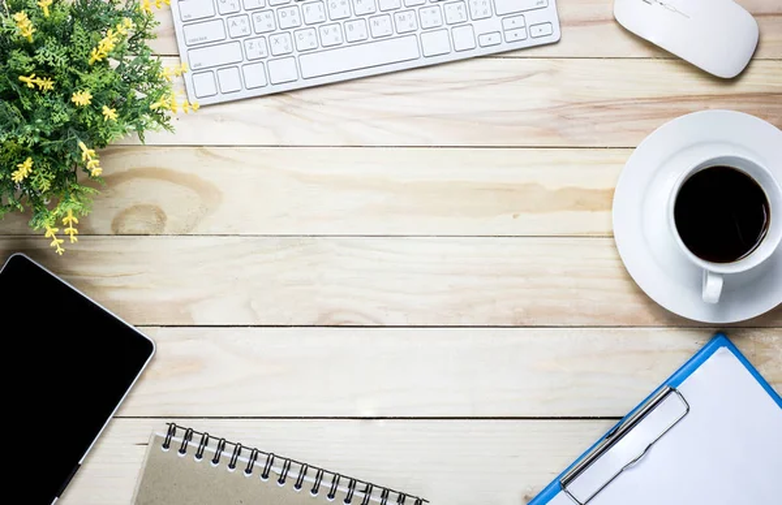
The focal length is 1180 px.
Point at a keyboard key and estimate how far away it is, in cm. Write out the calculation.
Position in the image: (359, 56)
Edge pixels: (301, 67), (417, 46)
Apparent span = √((417 − 301)² + (67 − 46)²) = 118 px
Real span ≈ 8.6 cm
Distance = focal length × real span ÷ apparent span = 1180 × 8.6 ÷ 118 = 86.0 cm
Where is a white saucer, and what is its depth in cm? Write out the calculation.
Position in the image: (652, 215)
Edge pixels: (691, 113), (694, 319)
Apparent span = √((694 − 691)² + (319 − 113)²) = 206 px
Real span ≈ 14.7 cm
Distance = focal length × real span ÷ apparent span = 1180 × 14.7 ÷ 206 = 84.2 cm
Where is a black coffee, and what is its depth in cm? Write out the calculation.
Position in the image: (721, 214)
Edge pixels: (694, 175), (748, 254)
Apparent span = √((748 − 694)² + (254 − 175)²) = 96 px
Real span ≈ 6.8 cm
Distance = focal length × real span ÷ apparent span = 1180 × 6.8 ÷ 96 = 83.6 cm
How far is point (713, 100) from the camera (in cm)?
87.6
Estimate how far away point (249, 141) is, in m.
0.87
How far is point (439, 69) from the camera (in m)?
0.87
